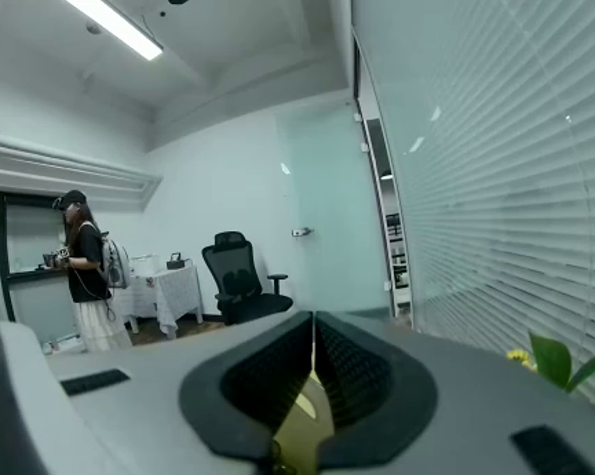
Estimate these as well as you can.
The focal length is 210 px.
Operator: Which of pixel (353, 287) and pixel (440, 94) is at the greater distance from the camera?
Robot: pixel (353, 287)
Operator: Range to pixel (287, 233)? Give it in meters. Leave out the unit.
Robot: 1.97
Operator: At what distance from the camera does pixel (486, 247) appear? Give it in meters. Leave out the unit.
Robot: 0.34
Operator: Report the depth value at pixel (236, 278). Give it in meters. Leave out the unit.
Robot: 1.75
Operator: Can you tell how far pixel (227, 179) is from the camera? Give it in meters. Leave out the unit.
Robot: 2.08
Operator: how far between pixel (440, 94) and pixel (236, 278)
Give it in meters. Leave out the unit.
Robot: 1.77
